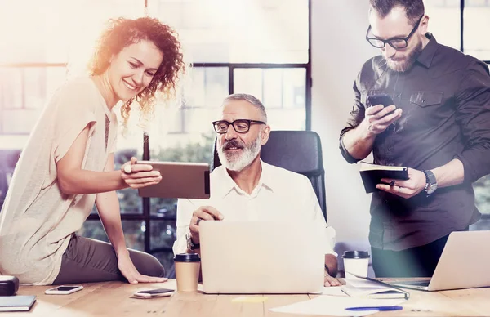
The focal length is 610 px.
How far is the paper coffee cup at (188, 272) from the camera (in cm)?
181.8
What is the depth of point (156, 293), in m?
1.706
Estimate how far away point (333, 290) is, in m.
1.771
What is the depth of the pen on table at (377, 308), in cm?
148.3
